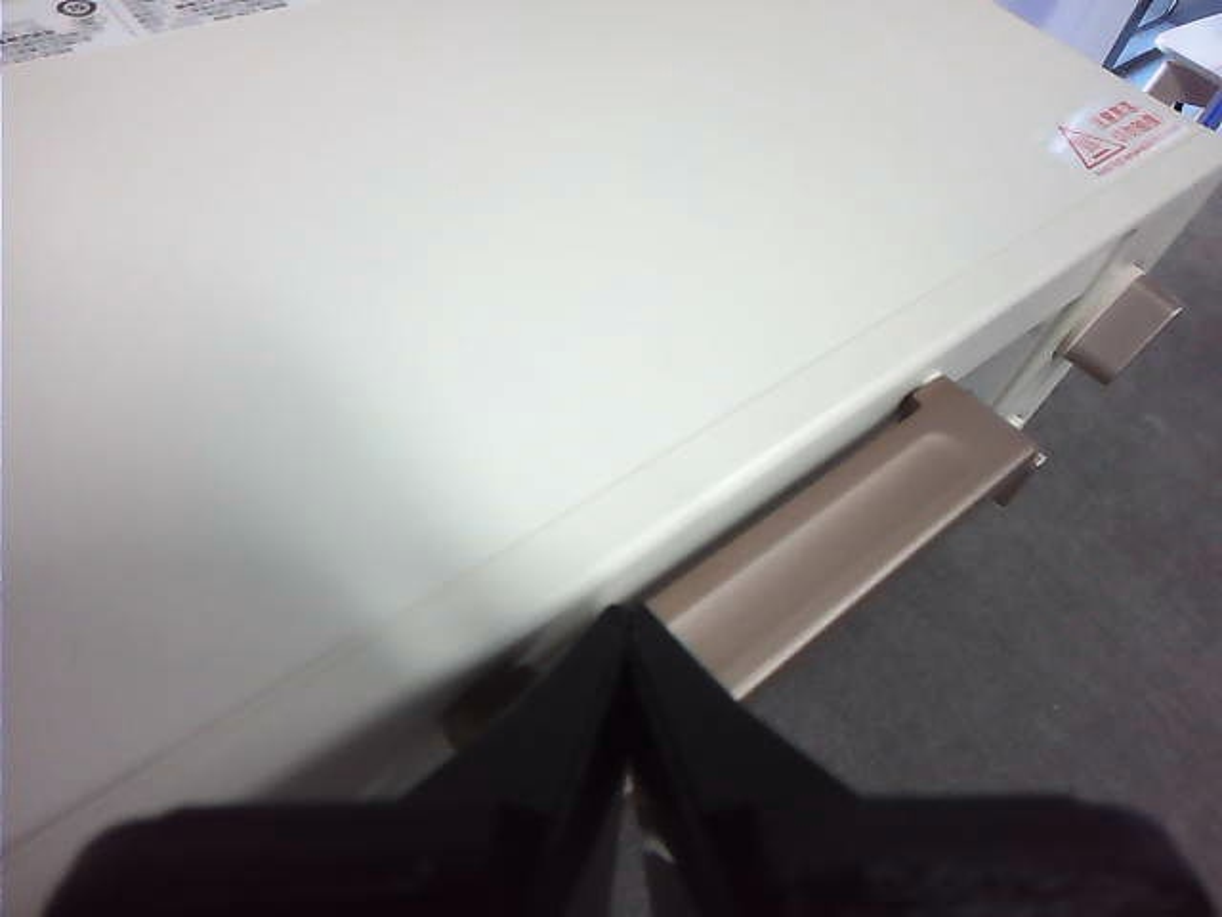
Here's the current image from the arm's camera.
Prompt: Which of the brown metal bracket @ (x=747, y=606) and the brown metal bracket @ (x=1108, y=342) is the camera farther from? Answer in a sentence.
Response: The brown metal bracket @ (x=1108, y=342) is the more distant one.

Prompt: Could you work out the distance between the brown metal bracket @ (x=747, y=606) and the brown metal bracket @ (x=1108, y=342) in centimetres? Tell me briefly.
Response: Close to 19.1 cm.

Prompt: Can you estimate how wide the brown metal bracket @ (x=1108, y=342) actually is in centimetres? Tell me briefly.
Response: About 1.7 cm across.

